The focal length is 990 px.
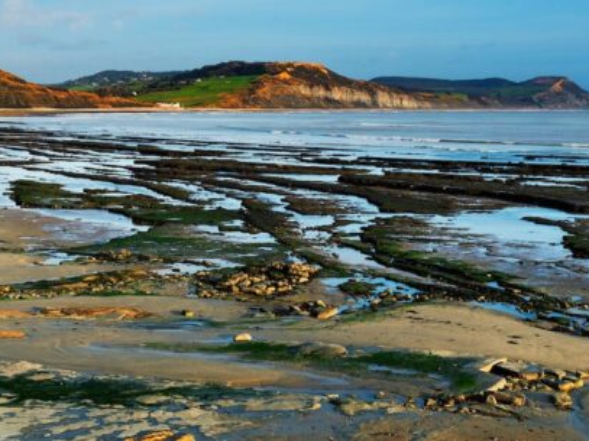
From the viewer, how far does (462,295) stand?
49.5 feet

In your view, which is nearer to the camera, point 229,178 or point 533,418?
point 533,418

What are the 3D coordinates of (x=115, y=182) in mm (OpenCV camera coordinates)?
(-6536, -1373, 36459)

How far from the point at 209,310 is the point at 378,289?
3.12 m

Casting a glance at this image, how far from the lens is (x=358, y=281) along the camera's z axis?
53.6 feet

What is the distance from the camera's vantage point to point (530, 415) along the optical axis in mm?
8913

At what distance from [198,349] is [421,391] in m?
2.89

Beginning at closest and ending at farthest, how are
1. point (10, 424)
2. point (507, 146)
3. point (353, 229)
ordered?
point (10, 424) → point (353, 229) → point (507, 146)

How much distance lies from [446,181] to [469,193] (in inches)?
164

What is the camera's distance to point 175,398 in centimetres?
943

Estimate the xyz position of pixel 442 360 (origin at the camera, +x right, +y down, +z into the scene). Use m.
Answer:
(1.63, 1.55, 10.88)

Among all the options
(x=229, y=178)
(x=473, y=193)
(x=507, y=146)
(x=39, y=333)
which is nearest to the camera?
(x=39, y=333)

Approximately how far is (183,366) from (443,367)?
2797mm

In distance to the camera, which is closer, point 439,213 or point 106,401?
point 106,401

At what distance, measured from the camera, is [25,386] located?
975cm

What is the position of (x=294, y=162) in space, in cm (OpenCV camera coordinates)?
(1, -281, 4809)

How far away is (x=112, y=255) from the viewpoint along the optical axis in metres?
18.8

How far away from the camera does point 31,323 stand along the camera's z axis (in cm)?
1273

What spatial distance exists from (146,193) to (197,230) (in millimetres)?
10166

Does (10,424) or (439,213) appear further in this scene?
(439,213)

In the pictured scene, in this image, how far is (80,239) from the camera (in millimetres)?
21391

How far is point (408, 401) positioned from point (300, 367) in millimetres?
1618

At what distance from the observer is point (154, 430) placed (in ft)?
27.7
